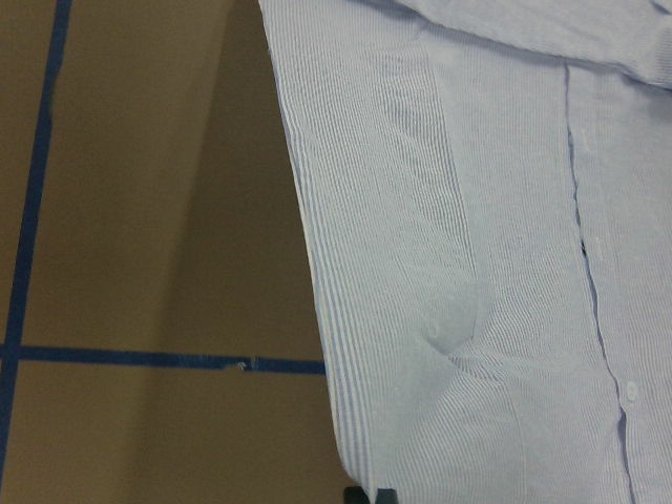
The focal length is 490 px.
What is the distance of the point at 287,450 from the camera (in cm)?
35.8

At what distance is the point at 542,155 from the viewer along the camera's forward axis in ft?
1.30

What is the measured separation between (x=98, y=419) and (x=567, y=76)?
456 mm

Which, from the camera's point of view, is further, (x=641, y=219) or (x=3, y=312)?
(x=641, y=219)

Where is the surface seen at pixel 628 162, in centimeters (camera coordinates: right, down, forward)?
(25.8, -8.2, 43.1)

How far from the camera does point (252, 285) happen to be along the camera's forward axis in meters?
0.37

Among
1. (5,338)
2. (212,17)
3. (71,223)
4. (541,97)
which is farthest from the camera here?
(541,97)

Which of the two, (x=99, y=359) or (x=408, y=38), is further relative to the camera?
(x=408, y=38)

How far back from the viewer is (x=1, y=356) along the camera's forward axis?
1.037 feet

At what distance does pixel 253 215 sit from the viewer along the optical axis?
0.38 metres

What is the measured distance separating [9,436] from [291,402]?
0.606 ft

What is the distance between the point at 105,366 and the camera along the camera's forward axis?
333 millimetres

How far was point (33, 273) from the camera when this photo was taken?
13.32 inches

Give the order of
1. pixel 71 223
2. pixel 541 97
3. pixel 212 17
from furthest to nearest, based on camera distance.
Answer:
1. pixel 541 97
2. pixel 212 17
3. pixel 71 223

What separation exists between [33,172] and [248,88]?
0.544 ft

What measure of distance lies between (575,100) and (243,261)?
1.025ft

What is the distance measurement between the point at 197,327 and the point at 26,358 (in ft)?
0.36

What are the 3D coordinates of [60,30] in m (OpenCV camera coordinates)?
(-0.201, -0.163, 0.353)

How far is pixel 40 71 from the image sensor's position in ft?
1.14

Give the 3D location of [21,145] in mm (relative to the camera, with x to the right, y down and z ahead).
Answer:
(-219, -76, 338)

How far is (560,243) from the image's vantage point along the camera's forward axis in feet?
1.26

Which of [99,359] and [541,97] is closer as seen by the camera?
[99,359]

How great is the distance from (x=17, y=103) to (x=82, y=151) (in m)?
0.05
